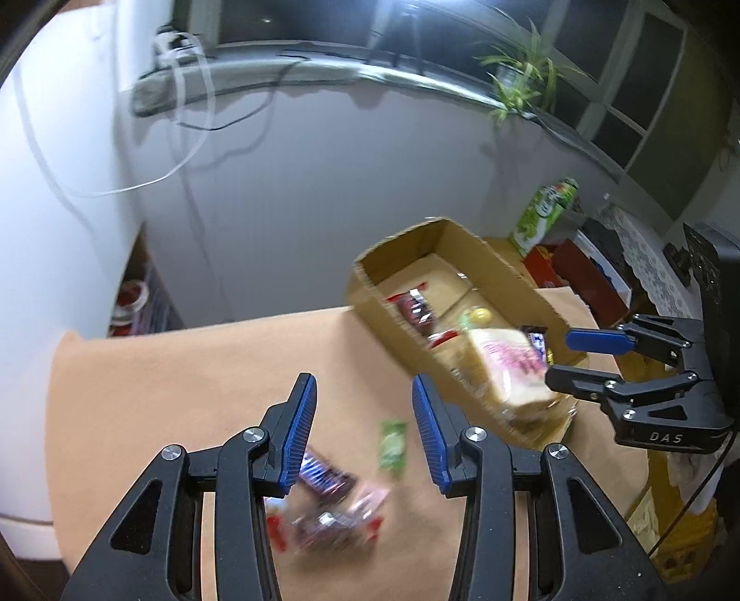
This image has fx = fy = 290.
The z-distance from the camera to point x=543, y=242 is 79.4 centimetres.
Relative to the camera, point x=162, y=429 sits at a depth of 19.0 centimetres.
The distance separating point x=543, y=242 and point x=162, y=429 is roughly 103.4 centimetres.
